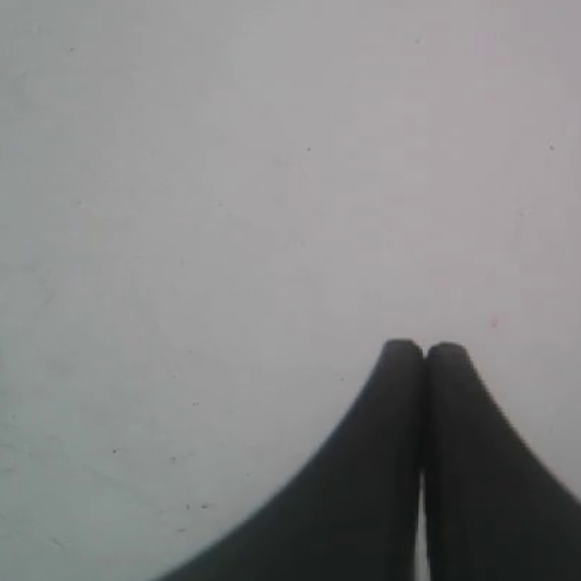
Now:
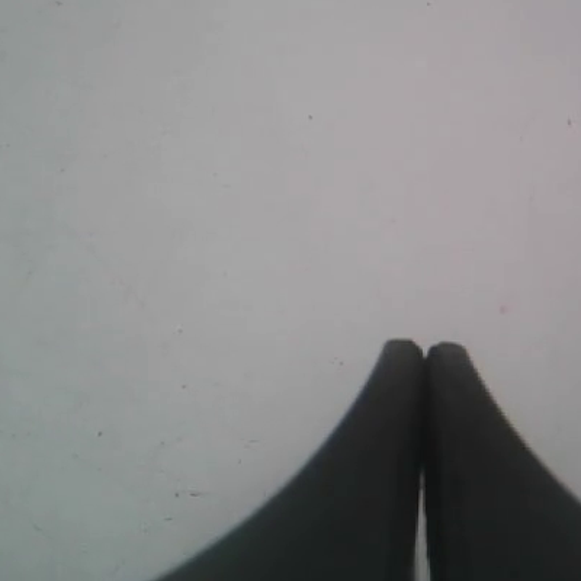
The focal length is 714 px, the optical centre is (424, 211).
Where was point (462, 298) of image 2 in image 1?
[456, 313]
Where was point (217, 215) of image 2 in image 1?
[221, 240]
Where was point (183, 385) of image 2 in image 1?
[192, 402]
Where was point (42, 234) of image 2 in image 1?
[57, 262]
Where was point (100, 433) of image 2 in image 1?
[114, 450]
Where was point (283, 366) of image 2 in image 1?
[287, 382]
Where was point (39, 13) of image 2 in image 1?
[51, 54]
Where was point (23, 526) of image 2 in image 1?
[42, 541]
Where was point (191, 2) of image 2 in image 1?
[193, 40]
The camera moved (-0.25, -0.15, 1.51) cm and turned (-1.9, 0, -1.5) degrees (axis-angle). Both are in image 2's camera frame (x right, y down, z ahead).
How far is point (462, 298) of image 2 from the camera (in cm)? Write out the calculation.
Same point in image 1: (456, 313)
Lens distortion: small
With the camera's turn undone = (456, 313) rotated by (1.9, 0, 1.5) degrees = (454, 290)
Disparity in x = 454 − 462 = -8 px, too small to triangulate
Estimated depth ≈ 26.8 cm
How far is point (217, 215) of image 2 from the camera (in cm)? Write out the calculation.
Same point in image 1: (221, 240)
Lens distortion: small
With the camera's turn undone = (221, 240) rotated by (1.9, 0, 1.5) degrees = (221, 211)
Disparity in x = 221 − 217 = 4 px, too small to triangulate
Estimated depth ≈ 26.6 cm
